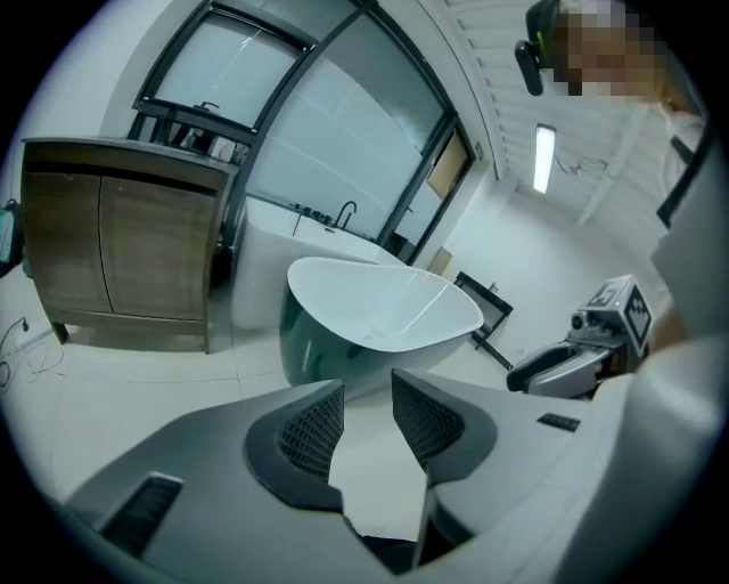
How far is the spot at pixel [275, 371] from me, looking through this camera, in m? Leave out the unit.
=> 0.71
Work out how far the spot at pixel [414, 160] is from the camera's viewpoint. In m, please. Leave out the unit.
=> 1.63
Determine whether the spot at pixel [300, 209] is positioned at a distance of less than 3 meters from the camera. Yes or no?
=> yes
